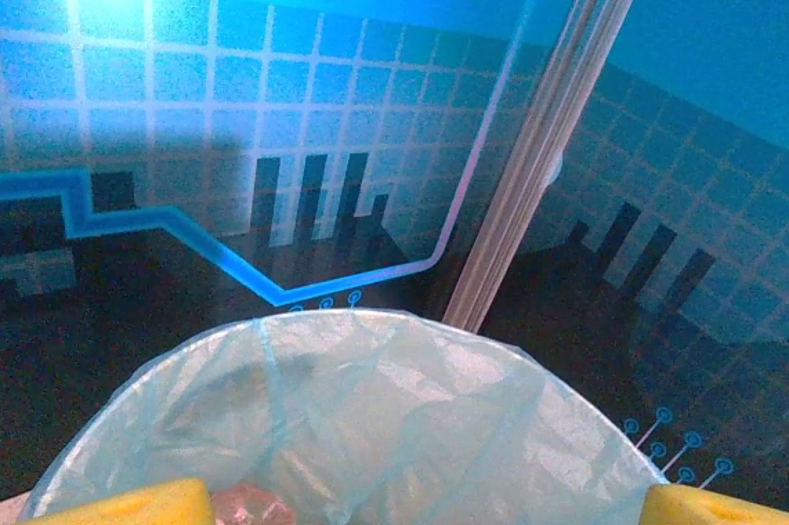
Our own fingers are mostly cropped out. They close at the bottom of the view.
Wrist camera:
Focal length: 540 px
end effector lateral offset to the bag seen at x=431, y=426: 0.4 cm right
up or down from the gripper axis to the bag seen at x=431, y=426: down
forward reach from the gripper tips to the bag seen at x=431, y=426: 18.5 cm
